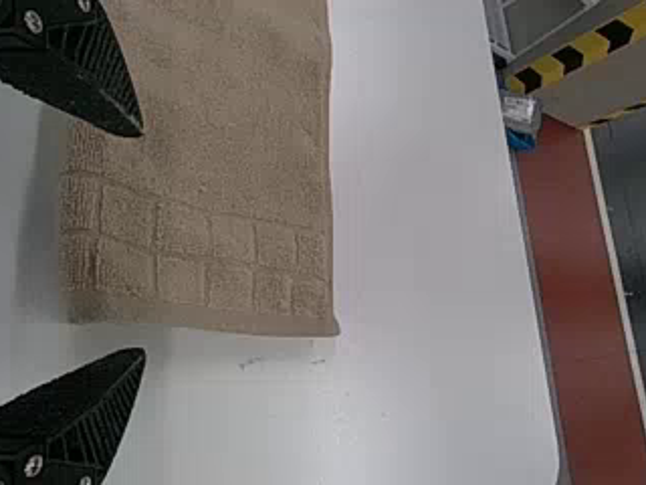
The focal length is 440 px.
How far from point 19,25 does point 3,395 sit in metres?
0.16

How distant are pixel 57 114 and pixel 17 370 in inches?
5.06

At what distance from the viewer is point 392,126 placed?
38.0 cm

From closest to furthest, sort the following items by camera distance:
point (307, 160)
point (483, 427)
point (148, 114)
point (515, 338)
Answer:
1. point (148, 114)
2. point (307, 160)
3. point (483, 427)
4. point (515, 338)

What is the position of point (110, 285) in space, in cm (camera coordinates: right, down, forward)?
(-10.6, 2.2, 21.5)

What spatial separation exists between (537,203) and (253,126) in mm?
2264

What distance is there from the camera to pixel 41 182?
21.4 centimetres

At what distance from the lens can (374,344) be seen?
317mm

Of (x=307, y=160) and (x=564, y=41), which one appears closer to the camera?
(x=307, y=160)

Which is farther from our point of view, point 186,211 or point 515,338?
point 515,338

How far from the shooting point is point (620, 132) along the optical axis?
3.21m

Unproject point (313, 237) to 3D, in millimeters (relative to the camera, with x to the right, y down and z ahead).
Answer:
(-6, -3, 302)

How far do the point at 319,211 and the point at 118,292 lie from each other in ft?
0.47

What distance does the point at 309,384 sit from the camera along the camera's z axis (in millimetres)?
280

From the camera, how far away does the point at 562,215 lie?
2.38 m

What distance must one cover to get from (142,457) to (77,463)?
0.327 ft

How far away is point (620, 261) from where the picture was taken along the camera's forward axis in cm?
267.7

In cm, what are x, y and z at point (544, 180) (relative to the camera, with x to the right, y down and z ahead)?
(116.9, -32.6, 233.1)

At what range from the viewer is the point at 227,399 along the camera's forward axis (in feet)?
0.81

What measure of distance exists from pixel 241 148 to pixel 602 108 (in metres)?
2.77

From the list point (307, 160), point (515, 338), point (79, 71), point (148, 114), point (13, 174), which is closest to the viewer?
point (79, 71)

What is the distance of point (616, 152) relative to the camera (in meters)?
3.08

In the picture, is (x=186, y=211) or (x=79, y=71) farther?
(x=186, y=211)
